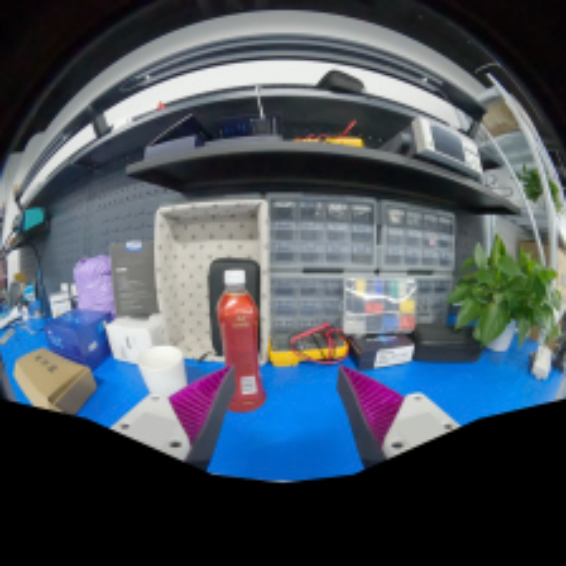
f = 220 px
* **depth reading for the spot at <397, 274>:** 0.532 m
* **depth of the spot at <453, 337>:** 0.405 m
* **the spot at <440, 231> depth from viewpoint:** 0.510 m
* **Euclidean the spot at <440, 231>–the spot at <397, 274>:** 0.202 m
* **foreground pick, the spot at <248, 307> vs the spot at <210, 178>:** the spot at <248, 307>
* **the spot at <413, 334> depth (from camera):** 0.480 m
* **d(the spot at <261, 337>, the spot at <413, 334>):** 0.377 m
